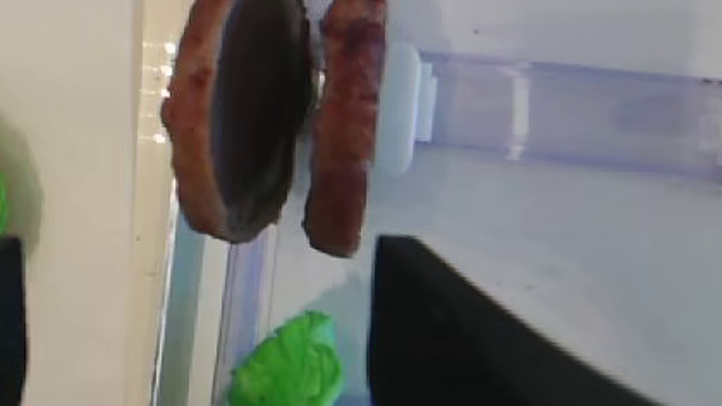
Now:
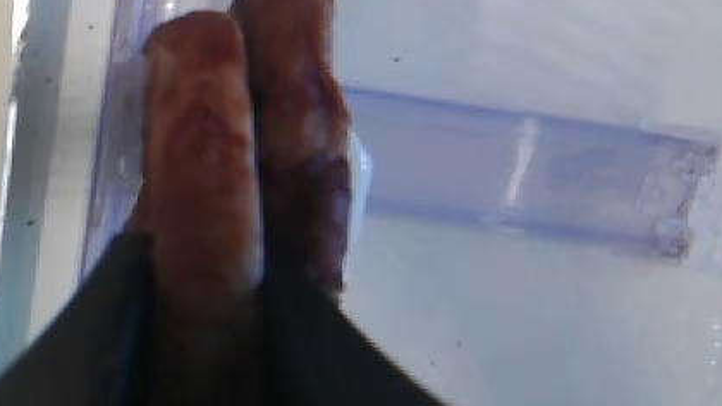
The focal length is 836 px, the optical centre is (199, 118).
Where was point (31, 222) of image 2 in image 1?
hidden
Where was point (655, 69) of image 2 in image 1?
[694, 27]
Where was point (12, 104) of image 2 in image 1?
hidden
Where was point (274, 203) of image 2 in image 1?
[343, 50]
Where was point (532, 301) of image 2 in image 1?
[613, 227]
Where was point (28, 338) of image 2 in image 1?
[206, 254]
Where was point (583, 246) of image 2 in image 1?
[653, 178]
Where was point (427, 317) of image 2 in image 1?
[522, 241]
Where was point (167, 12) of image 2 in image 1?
hidden
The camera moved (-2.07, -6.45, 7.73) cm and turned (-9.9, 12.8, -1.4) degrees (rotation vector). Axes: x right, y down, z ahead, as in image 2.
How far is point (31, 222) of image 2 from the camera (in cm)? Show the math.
Same point in image 1: hidden, so can't triangulate
Estimated depth ≈ 22.4 cm
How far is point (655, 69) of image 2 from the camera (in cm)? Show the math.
Same point in image 1: (694, 27)
Lens distortion: small
Corrected for the turn = (694, 27) rotated by (9.9, -12.8, 1.4) degrees = (482, -98)
Shift in x = 482 - 655 = -173 px
Pixels from centre = 482 - 199 = 283 px
Depth = (focal length × move right - pixels from centre × move ahead) / shift = (836 × (-2.07) - 283 × 7.73) / (-173) = (-1730.52 - 2187.59) / (-173) = -3918.11 / (-173) = 22.6 cm
